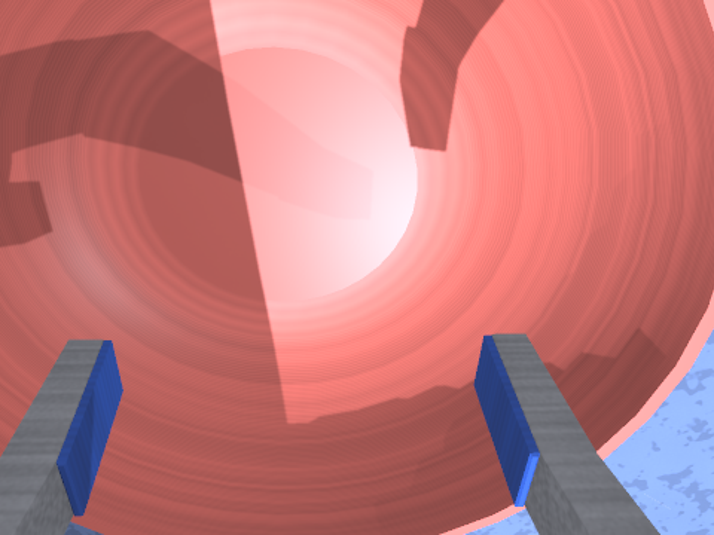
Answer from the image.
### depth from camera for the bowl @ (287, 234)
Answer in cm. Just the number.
15.2

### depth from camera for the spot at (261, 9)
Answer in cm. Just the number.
12.3

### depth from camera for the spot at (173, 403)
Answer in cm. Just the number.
16.2

